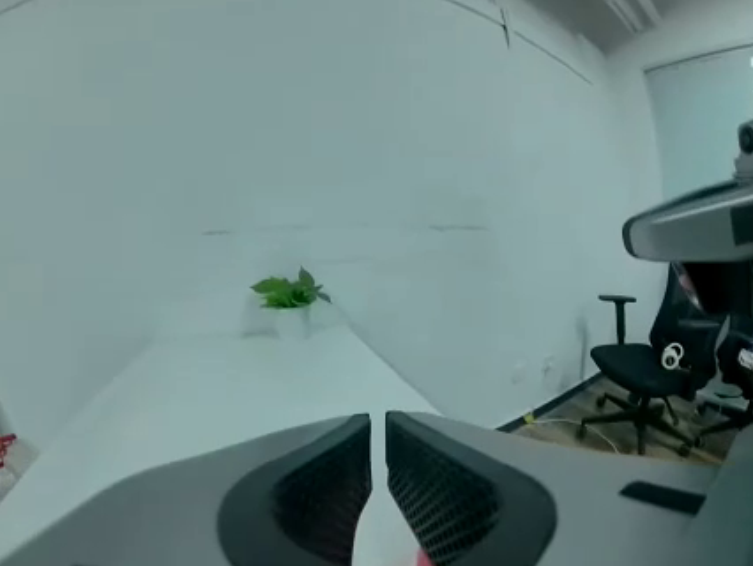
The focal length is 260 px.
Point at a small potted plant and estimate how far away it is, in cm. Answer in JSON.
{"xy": [287, 296], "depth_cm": 67.6}
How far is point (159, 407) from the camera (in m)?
0.361
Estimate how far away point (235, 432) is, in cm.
32.7
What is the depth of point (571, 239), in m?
1.251
